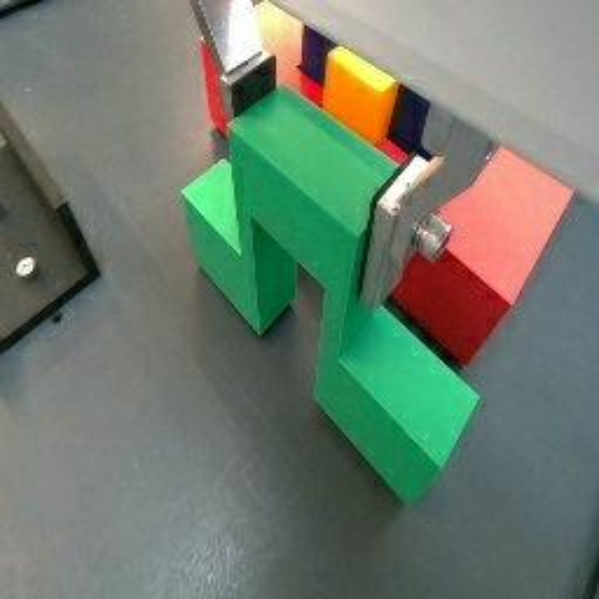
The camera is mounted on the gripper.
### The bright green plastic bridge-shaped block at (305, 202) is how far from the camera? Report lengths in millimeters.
125 mm or so.

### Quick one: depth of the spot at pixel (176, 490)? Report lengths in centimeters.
Depth: 18 cm.

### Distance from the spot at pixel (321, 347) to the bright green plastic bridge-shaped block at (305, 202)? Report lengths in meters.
Roughly 0.06 m.

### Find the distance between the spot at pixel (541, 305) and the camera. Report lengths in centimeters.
The camera is 24 cm from the spot at pixel (541, 305).

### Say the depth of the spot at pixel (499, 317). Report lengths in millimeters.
About 174 mm.

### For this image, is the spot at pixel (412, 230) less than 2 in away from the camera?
Nope

